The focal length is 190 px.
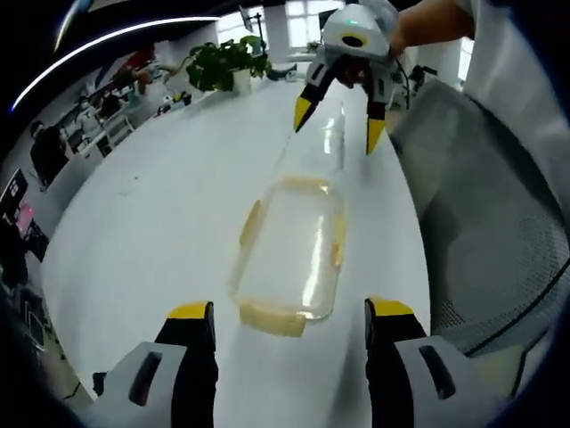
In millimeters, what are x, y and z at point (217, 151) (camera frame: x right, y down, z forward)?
(-158, -140, 377)

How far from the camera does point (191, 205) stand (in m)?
0.28

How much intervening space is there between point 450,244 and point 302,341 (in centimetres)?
22.7

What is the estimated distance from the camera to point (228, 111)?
21.41 inches

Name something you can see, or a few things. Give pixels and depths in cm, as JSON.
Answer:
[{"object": "tabletop", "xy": [160, 223], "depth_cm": 26.3}]

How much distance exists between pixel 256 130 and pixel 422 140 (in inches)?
14.62

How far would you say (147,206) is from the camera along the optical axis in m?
0.29

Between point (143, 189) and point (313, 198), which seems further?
point (143, 189)

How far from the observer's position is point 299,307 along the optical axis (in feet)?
0.57

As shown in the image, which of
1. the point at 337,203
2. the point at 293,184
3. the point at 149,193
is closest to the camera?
the point at 337,203

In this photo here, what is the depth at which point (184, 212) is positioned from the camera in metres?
0.27

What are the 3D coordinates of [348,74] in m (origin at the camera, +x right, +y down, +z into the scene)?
(0.082, -0.195, 0.200)

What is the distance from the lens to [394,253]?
0.648ft

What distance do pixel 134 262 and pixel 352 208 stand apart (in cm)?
34.5

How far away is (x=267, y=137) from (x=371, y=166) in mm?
226

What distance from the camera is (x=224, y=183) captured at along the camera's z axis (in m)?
0.30

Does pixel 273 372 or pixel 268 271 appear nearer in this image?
pixel 273 372

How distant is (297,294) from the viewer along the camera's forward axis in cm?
18.2
